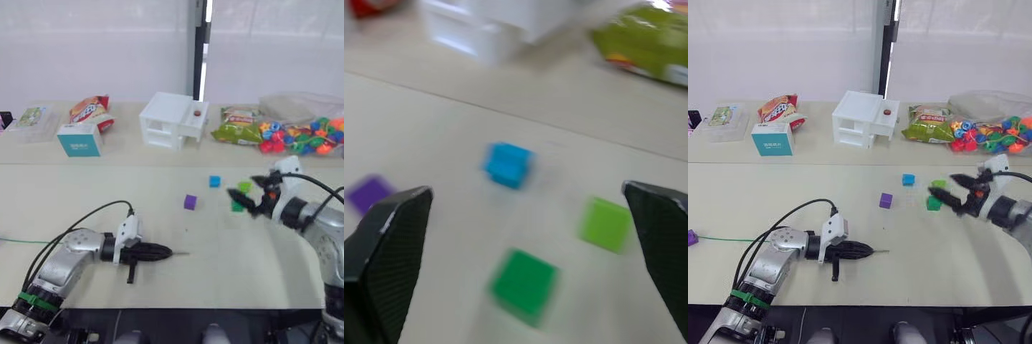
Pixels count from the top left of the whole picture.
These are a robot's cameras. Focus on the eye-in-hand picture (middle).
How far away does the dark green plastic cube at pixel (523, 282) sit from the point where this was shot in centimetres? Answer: 15 cm
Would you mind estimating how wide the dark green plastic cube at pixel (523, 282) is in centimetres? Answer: 3 cm
